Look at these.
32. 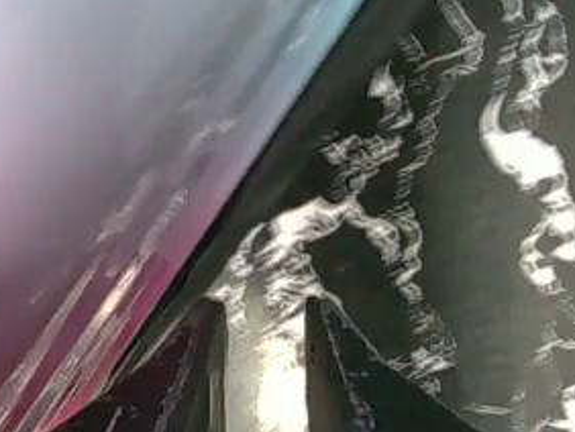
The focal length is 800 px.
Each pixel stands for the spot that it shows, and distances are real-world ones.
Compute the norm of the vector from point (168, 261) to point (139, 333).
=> Roughly 2.9 centimetres in a straight line.
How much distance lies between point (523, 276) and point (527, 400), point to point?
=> approx 4.8 centimetres
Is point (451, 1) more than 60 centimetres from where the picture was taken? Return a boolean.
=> false
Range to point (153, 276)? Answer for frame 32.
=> Looks like 28.4 centimetres.
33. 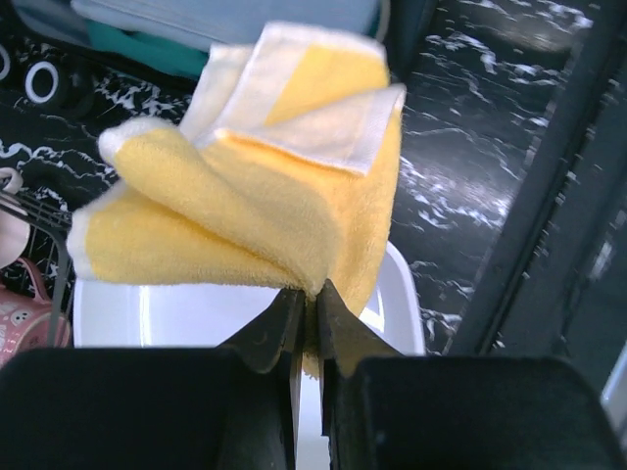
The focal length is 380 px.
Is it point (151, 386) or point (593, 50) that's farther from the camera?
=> Point (593, 50) is further away.
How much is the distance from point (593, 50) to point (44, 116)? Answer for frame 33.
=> That's roughly 64.0 centimetres.
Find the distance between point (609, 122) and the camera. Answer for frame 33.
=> It's 38.7 centimetres away.
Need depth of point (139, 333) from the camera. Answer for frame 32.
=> That's 28.9 centimetres.
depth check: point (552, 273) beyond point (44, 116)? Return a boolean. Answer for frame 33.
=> false
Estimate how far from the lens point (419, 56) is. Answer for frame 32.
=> Maybe 27.4 centimetres.
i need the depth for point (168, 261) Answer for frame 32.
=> 28.3 centimetres from the camera.
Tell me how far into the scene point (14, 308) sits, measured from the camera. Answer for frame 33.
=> I'd estimate 41.8 centimetres.
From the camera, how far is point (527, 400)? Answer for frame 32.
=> Point (527, 400) sits about 29.7 centimetres away.
